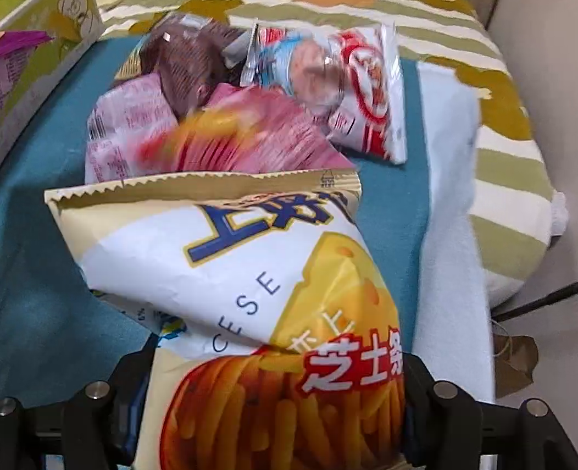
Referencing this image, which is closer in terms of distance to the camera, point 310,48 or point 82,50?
point 310,48

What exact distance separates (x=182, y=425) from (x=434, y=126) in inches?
11.16

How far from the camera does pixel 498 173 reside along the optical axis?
1.492 feet

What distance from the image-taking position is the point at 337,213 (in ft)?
0.30

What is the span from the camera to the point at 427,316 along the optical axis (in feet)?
0.54

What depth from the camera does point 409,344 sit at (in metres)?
0.18

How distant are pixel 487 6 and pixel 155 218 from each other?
137.1cm

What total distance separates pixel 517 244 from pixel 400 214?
33.8 cm

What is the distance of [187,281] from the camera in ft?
0.24

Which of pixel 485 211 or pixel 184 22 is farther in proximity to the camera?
pixel 485 211

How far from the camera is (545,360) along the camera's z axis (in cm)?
53.7

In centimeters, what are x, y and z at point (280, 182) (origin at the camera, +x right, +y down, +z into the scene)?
(-0.3, -1.6, 10.4)

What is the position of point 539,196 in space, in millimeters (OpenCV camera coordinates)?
(403, -62, 429)

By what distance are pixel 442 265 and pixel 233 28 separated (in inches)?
9.31

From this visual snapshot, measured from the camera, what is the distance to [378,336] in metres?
0.07

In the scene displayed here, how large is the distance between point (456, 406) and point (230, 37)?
273 millimetres

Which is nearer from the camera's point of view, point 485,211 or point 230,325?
point 230,325

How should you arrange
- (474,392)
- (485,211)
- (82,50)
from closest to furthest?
(474,392) < (82,50) < (485,211)

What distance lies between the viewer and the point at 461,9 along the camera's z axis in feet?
2.46

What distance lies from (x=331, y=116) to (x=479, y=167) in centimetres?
36.4

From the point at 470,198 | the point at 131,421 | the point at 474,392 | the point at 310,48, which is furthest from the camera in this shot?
the point at 310,48

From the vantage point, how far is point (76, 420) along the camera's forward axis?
0.06 meters

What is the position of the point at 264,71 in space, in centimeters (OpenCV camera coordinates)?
(-1.6, -11.6, 22.0)
